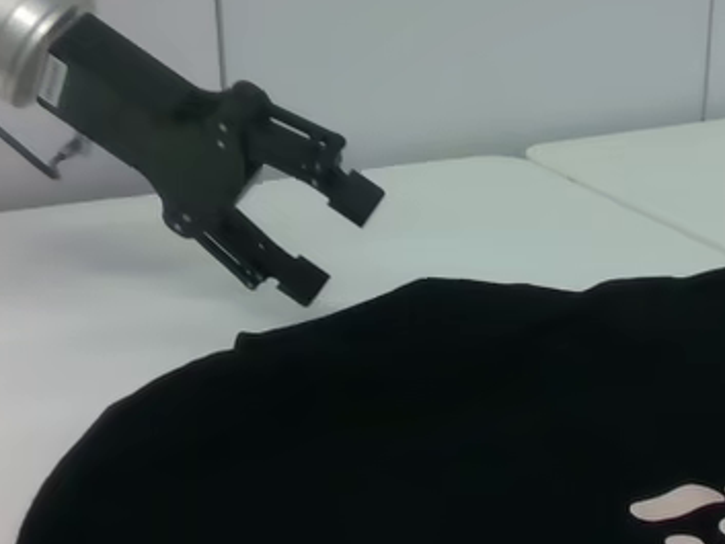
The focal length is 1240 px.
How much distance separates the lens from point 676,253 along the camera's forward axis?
0.69 metres

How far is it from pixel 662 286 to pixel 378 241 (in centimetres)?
17.2

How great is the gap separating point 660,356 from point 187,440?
0.686 feet

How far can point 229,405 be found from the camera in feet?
1.64

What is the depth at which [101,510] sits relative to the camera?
0.43m

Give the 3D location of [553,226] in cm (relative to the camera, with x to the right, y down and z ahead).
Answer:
(11.4, -2.7, 73.5)

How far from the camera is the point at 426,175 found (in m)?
0.85

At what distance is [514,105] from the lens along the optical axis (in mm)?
916

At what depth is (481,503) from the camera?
17.16 inches

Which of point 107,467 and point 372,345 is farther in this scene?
point 372,345

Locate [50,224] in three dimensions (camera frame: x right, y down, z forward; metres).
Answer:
(-0.184, -0.029, 0.761)

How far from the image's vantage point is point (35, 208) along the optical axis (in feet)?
2.68

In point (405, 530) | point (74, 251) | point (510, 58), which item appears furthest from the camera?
point (510, 58)

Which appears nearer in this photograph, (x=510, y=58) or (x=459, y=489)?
(x=459, y=489)

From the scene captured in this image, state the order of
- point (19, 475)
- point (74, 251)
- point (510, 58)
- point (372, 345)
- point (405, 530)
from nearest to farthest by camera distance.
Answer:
point (405, 530)
point (19, 475)
point (372, 345)
point (74, 251)
point (510, 58)

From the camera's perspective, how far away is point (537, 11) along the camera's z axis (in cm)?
89.6

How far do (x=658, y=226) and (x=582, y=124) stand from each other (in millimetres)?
229

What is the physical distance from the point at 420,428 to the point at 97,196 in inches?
15.97

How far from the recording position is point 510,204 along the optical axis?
78.1 cm

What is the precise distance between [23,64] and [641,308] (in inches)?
12.06

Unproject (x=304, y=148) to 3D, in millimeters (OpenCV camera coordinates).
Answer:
(-26, -56, 567)

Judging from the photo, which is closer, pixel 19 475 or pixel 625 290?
pixel 19 475

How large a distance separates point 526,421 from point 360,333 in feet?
0.34
